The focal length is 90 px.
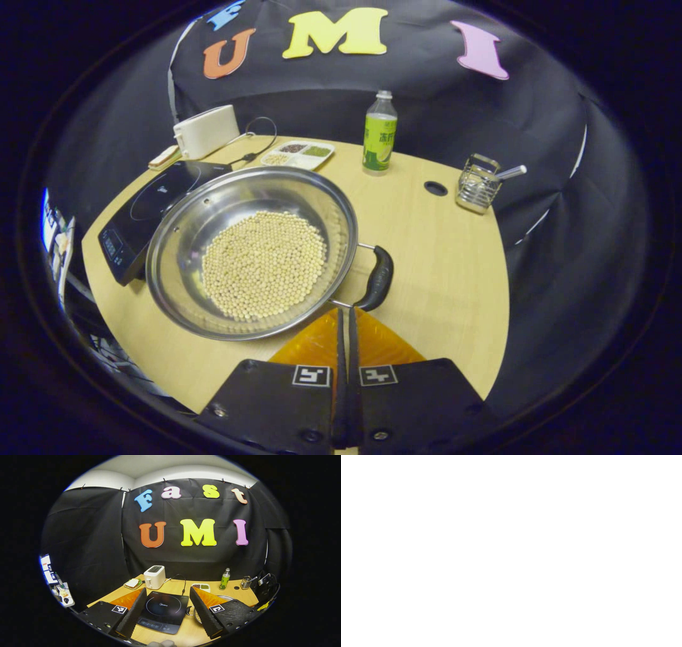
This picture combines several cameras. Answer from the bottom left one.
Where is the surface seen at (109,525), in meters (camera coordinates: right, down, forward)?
(-0.693, -0.351, 0.729)

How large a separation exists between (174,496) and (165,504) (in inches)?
5.54

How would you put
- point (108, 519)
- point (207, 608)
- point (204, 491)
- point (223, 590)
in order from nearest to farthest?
point (207, 608), point (223, 590), point (204, 491), point (108, 519)

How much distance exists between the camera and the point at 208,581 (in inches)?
29.55

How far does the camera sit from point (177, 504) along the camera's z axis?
2.321 ft

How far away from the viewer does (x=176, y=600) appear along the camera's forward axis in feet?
1.36

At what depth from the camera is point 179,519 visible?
73.3cm

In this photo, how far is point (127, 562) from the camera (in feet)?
3.12

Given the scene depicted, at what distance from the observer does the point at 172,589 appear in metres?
0.58

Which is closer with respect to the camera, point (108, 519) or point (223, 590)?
point (223, 590)

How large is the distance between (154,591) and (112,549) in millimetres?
697

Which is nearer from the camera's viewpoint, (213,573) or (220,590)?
(220,590)

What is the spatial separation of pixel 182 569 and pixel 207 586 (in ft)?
1.02

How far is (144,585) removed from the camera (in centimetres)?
64.5

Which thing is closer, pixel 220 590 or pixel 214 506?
pixel 220 590

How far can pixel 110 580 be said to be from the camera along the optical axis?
738 mm

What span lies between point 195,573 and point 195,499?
834 millimetres

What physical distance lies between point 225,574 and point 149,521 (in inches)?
33.99

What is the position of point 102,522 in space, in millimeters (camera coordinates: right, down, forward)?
(-746, -371, 653)

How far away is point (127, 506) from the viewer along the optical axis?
2.750ft

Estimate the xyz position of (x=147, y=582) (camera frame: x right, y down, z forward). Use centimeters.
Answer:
(-17.3, 24.4, 58.0)

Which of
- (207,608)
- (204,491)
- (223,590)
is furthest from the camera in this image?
(204,491)

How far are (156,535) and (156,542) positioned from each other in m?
0.08
